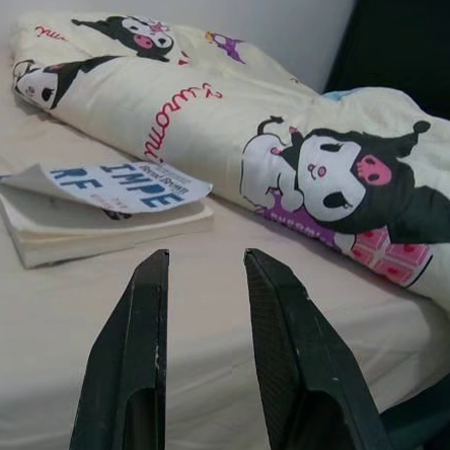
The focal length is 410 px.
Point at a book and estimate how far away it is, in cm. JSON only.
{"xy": [53, 227], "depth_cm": 37.4}
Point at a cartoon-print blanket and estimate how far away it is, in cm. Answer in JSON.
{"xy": [382, 180], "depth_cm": 41.4}
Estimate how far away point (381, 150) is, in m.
0.449
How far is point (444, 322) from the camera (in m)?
0.416
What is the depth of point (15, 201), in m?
0.402
